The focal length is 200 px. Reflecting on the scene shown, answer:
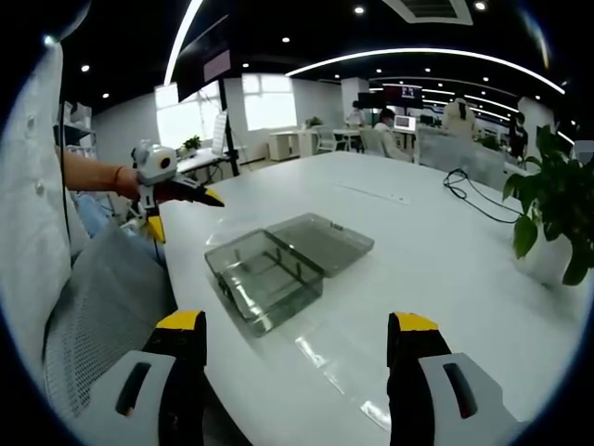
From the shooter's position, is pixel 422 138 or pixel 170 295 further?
pixel 422 138

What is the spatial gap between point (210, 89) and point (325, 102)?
374.3cm

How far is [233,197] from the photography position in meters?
0.648

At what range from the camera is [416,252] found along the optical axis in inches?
12.36

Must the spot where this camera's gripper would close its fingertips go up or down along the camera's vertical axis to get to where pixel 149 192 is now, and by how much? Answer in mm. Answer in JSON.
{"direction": "up", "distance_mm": 122}

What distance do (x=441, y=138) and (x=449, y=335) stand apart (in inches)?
64.29

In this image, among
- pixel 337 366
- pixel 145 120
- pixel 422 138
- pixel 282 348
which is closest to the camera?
pixel 337 366

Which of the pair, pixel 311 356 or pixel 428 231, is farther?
pixel 428 231

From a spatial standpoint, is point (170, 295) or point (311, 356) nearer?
point (311, 356)

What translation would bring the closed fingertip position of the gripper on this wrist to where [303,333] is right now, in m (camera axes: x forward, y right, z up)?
(0.087, 0.004, -0.065)

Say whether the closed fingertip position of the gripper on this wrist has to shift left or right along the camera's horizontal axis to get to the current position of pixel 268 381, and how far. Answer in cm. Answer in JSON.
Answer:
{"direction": "left", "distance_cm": 3.4}

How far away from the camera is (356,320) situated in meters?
0.219

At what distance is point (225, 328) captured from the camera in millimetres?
221

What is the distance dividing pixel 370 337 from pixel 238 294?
0.194m

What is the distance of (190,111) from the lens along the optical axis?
371.8cm

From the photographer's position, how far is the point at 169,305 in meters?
0.273

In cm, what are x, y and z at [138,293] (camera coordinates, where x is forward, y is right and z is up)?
(22.2, -25.2, -10.4)

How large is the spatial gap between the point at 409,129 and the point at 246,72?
4.538 metres

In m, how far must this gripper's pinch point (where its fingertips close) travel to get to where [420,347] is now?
0.081

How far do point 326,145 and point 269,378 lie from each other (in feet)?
12.743

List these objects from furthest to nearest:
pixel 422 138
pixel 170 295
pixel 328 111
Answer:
1. pixel 328 111
2. pixel 422 138
3. pixel 170 295

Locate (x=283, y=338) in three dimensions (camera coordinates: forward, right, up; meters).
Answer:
(0.207, -0.017, -0.132)

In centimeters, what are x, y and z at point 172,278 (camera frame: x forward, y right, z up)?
(30.8, -23.7, -9.6)

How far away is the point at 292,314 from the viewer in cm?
23.1

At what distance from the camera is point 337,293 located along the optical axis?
0.264 m

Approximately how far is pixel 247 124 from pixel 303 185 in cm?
496.0

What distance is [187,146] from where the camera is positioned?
108.61 inches
